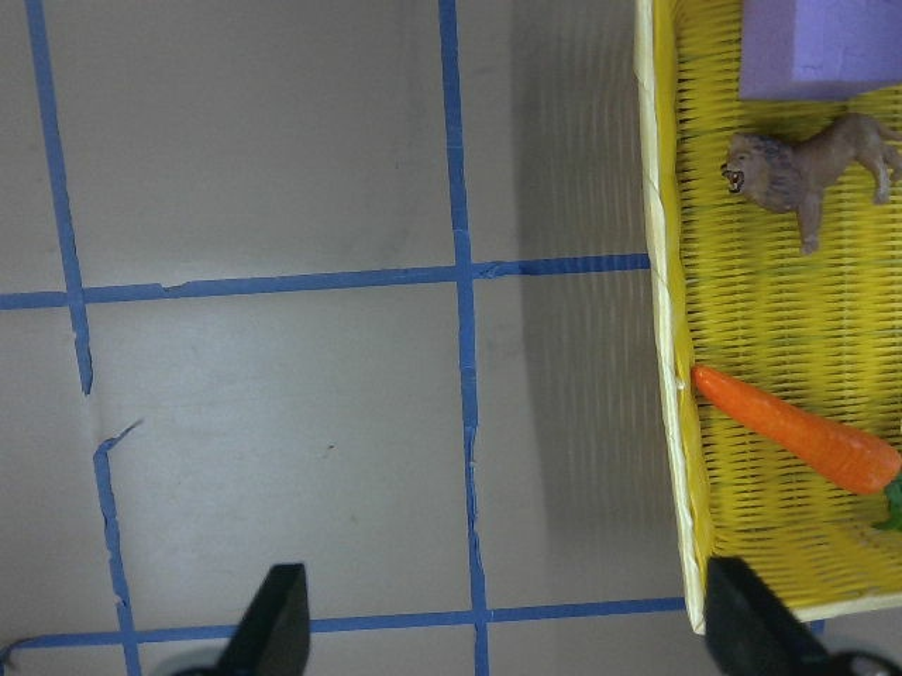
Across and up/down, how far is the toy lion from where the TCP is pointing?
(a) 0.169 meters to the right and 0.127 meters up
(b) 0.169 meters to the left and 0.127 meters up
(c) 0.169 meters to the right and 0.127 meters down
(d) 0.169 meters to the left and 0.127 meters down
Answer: (a)
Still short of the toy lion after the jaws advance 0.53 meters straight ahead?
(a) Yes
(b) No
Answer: (b)
